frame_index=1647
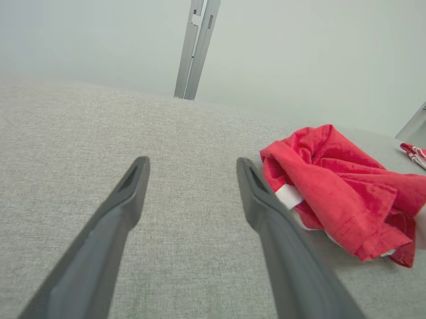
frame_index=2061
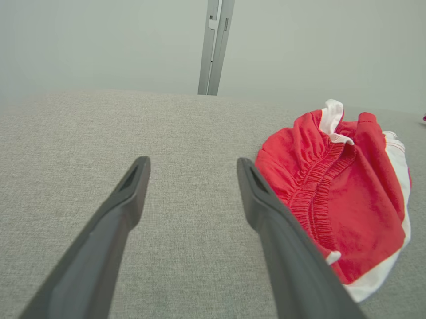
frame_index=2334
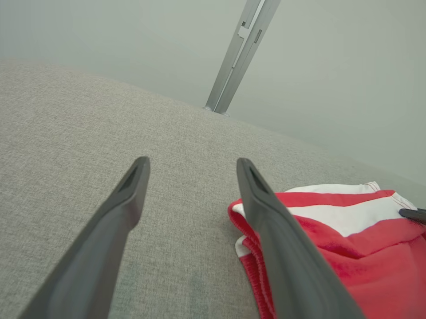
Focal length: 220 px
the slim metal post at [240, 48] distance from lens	60.8 centimeters
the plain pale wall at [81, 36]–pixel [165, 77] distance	26.9 centimeters
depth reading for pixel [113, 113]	27.4 centimeters
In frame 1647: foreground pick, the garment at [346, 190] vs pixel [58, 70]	The garment at [346, 190]
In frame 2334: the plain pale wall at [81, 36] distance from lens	56.3 centimeters
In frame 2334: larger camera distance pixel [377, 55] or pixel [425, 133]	Pixel [425, 133]
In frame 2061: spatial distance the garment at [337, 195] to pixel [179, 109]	26.9 centimeters
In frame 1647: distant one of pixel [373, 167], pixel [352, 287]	Pixel [373, 167]
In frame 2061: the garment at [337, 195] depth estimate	25.2 centimeters
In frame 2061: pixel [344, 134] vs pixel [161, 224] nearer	Pixel [161, 224]
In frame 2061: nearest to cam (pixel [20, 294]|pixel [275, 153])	Pixel [20, 294]
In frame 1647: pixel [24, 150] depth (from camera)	20.1 centimeters
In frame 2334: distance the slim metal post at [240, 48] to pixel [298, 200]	49.9 centimeters
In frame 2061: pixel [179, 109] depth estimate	38.3 centimeters
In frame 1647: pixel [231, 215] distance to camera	22.0 centimeters
